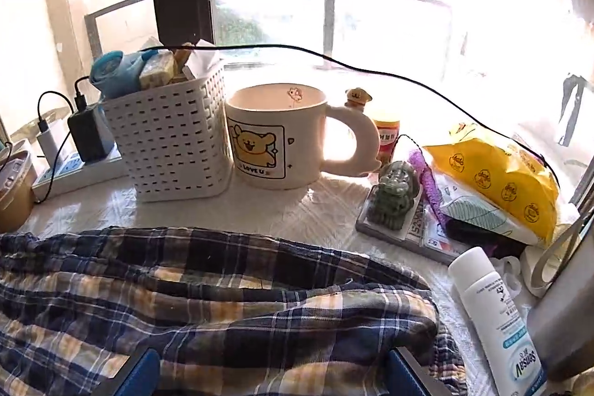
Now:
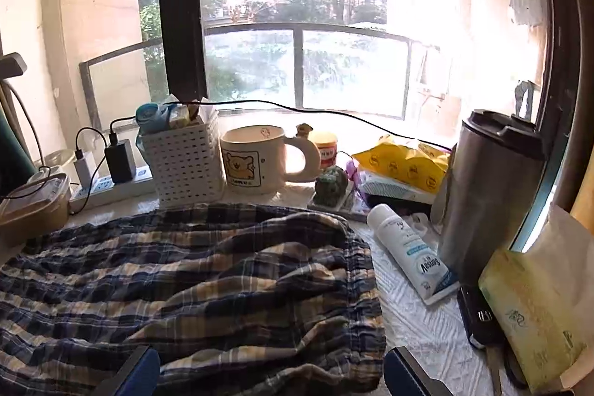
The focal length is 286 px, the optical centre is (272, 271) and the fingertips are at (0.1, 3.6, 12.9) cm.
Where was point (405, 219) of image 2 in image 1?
[495, 266]
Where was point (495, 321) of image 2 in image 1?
out of view
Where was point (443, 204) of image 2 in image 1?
[556, 265]
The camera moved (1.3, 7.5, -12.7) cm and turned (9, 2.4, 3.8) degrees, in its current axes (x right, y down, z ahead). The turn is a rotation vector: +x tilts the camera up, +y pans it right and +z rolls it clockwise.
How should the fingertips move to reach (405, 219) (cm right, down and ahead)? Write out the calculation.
Same point in image 1: (495, 266)
Lens distortion: noticeable, but triangulation still works here
Corrected for the turn = (495, 266) rotated by (-9, -2.4, -3.8) degrees = (478, 297)
Shift in y = 297 - 219 = 78 px
Pixels from centre = 297 - 271 = 26 px
Depth = (focal length * move down - pixels from centre * move ahead) / shift = (286 * 7.5 - 26 * (-12.7)) / 78 = (2145 - (-330.2)) / 78 = 2475.2 / 78 = 31.7 cm
Right of the camera ~ 16.2 cm
Down from the camera ~ -6.3 cm
Offset = (right, down, depth) - fingertips = (16.2, -6.3, 31.7) - (0.1, 3.6, 12.9) = (16.1, -9.9, 18.8) cm
Between the fingers? no
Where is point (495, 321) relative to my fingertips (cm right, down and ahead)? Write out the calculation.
Same point in image 1: out of view, so can't triangulate
Depth by eye ~ 19.1 cm
Right of the camera ~ 19.6 cm
Down from the camera ~ 4.4 cm
Offset = (right, down, depth) - fingertips = (19.6, 4.4, 19.1) - (0.1, 3.6, 12.9) = (19.5, 0.8, 6.2) cm
Between the fingers? no
